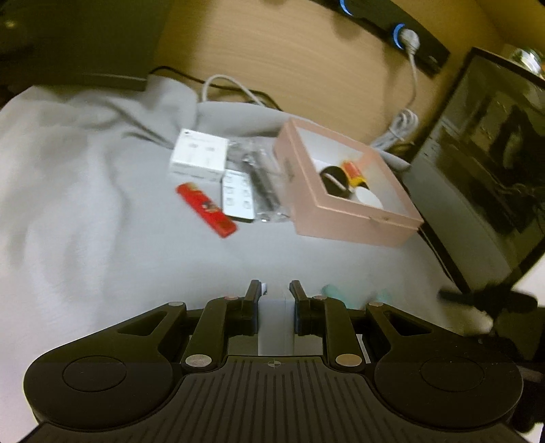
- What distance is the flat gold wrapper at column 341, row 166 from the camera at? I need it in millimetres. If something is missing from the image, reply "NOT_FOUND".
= NOT_FOUND
- Measure the straight-line distance from pixel column 108, row 212 to the grey cloth at column 85, row 211. I need it in millimetres. If something is missing from the image, reply "NOT_FOUND".
= 25
